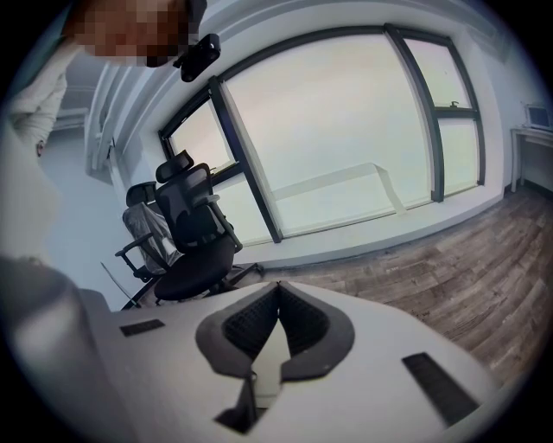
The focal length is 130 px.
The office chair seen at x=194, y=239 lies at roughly 91 cm from the camera.
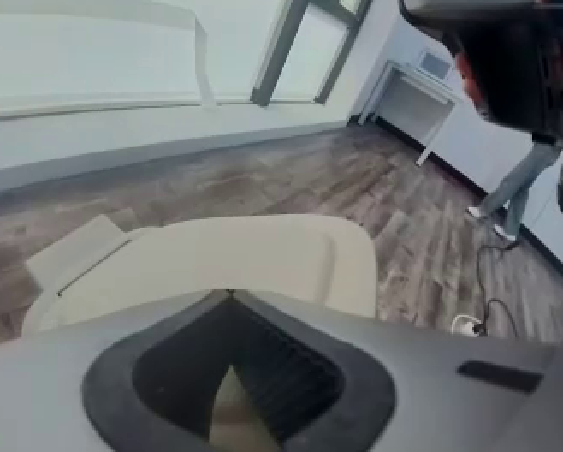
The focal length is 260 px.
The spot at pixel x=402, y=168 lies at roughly 219 cm from the camera.
